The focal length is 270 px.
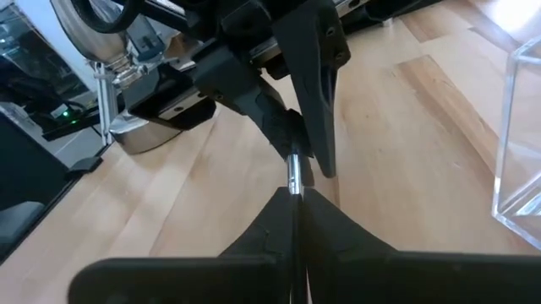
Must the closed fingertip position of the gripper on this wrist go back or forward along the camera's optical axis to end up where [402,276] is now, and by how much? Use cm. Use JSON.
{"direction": "back", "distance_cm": 7.1}

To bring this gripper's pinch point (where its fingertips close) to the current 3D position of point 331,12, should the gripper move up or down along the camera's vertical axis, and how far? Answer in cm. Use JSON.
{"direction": "up", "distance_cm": 8.6}

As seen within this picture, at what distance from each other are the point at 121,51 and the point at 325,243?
0.341m

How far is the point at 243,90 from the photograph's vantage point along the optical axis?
0.142 metres

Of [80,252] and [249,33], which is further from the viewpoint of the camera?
[80,252]

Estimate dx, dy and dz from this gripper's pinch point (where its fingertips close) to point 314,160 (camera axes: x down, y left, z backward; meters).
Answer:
(-0.013, -0.023, -0.088)

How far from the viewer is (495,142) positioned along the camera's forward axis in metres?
0.151

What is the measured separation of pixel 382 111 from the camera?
212 millimetres

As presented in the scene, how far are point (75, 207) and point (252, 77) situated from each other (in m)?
0.278

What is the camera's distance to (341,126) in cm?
21.8

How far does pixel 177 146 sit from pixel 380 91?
8.65 inches

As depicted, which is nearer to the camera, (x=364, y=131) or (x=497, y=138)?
(x=497, y=138)

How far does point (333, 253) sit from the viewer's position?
0.062 metres

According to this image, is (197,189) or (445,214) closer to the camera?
(445,214)

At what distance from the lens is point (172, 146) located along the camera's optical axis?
31.8 cm

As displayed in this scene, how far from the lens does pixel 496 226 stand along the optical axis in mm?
119

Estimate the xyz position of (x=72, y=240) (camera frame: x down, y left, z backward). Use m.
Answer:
(0.080, 0.182, -0.252)

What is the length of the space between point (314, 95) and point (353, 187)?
69 mm

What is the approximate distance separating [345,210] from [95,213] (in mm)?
248

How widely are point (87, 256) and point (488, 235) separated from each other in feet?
0.888

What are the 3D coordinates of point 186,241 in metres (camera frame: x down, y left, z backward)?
(0.061, 0.057, -0.190)

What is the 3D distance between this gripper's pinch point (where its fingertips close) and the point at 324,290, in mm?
43

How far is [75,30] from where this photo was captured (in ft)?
0.940

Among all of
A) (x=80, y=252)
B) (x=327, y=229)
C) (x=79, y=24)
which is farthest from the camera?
(x=79, y=24)

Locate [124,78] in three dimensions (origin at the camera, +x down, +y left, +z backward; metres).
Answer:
(-0.091, 0.173, -0.328)

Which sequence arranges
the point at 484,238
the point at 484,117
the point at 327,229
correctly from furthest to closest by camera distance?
1. the point at 484,117
2. the point at 484,238
3. the point at 327,229

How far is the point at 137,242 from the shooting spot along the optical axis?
210 millimetres
